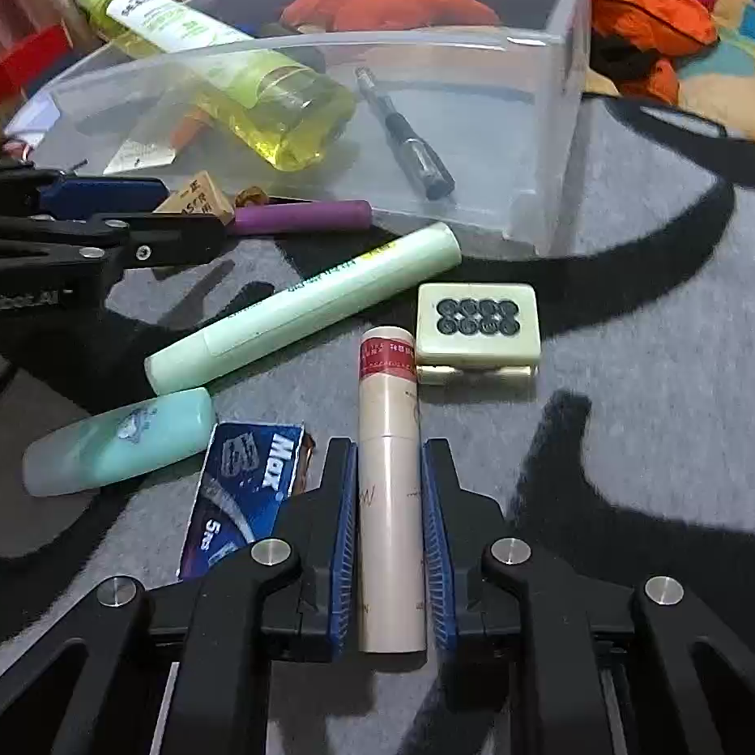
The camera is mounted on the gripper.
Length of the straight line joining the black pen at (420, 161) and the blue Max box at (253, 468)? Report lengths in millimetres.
about 109 mm
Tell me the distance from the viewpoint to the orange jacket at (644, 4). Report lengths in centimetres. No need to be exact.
about 54 cm
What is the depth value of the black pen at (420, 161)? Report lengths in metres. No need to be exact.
about 0.16 m
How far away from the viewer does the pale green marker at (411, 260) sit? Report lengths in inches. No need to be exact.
about 6 in
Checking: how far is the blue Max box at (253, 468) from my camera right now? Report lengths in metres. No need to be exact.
about 0.12 m
